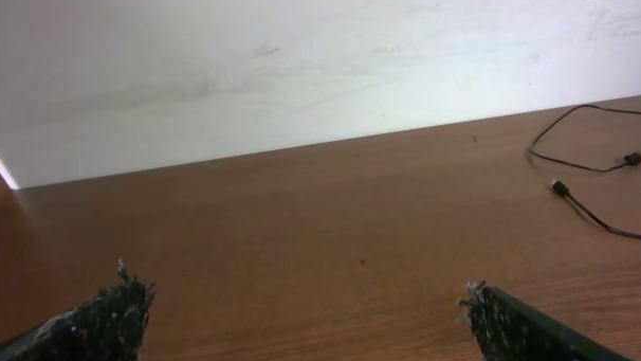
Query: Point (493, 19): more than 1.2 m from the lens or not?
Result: no
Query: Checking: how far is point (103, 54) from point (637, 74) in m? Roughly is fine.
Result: 0.92 m
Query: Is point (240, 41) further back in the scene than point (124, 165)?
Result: no
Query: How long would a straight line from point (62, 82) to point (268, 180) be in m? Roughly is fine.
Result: 0.38 m
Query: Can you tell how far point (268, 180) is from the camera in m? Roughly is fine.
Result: 0.53 m
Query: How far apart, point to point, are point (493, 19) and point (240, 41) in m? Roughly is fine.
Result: 0.41 m
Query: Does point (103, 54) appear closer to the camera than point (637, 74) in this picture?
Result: yes
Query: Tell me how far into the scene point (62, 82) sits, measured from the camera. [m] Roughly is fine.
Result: 0.55 m
